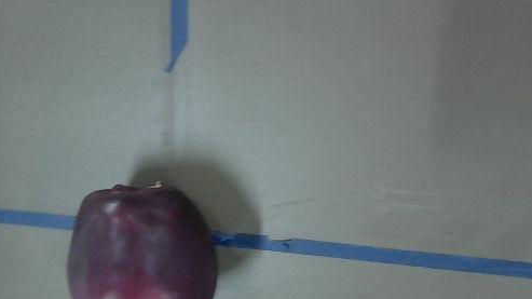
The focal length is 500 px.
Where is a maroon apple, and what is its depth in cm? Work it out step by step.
Position in the image: (142, 267)
Opposite edges: (67, 268), (216, 264)
Apparent size = sqrt((216 - 67)^2 + (268 - 264)^2) = 149 px
Real size ≈ 7.7 cm
Distance = focal length * real size / apparent size = 500 * 7.7 / 149 = 25.8 cm
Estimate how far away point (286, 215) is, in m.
0.30
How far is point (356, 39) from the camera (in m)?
0.27
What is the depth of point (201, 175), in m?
0.30
